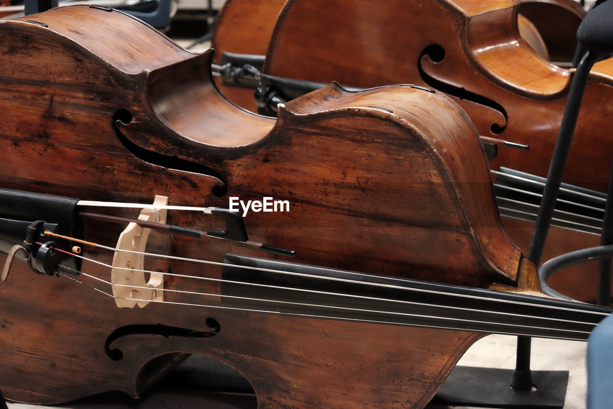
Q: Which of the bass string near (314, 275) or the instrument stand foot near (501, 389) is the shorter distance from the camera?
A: bass string
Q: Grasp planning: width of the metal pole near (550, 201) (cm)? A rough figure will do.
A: 2
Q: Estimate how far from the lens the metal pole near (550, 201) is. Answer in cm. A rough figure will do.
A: 171
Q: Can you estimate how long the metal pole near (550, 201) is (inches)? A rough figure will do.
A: 22
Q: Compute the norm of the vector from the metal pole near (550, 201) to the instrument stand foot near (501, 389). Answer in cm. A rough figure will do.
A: 40
